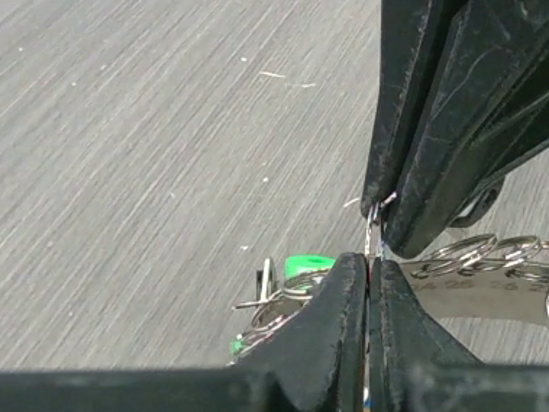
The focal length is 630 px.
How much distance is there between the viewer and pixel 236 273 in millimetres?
321

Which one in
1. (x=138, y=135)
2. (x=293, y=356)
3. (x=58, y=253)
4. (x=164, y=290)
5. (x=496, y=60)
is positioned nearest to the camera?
(x=293, y=356)

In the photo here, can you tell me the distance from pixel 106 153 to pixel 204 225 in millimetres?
83

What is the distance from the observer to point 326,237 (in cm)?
32.7

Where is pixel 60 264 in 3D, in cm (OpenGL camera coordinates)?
(-10.7, -3.0, -33.9)

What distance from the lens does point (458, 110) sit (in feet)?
0.40

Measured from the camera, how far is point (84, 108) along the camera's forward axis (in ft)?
1.34

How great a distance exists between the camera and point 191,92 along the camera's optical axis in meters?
0.41

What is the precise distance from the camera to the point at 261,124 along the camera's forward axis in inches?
14.97

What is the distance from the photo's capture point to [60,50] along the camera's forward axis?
44.5cm

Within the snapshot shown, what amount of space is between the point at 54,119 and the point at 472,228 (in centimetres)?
26.0

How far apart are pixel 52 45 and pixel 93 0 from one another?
52 millimetres

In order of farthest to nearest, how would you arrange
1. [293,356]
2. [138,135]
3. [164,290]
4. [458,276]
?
1. [138,135]
2. [164,290]
3. [458,276]
4. [293,356]

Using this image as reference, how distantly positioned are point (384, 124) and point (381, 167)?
1.1 centimetres

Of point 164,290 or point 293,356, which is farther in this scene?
point 164,290

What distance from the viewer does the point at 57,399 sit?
3.6 centimetres

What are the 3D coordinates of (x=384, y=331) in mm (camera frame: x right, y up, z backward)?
(17, -19, -96)

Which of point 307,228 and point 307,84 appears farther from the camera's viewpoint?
point 307,84

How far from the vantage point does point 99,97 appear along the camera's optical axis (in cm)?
41.1

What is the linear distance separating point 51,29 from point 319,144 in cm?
21.9

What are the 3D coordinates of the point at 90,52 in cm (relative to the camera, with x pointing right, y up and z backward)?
(-12.0, 10.2, -44.0)

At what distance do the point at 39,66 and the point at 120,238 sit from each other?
16.1cm

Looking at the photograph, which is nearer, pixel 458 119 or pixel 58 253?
pixel 458 119
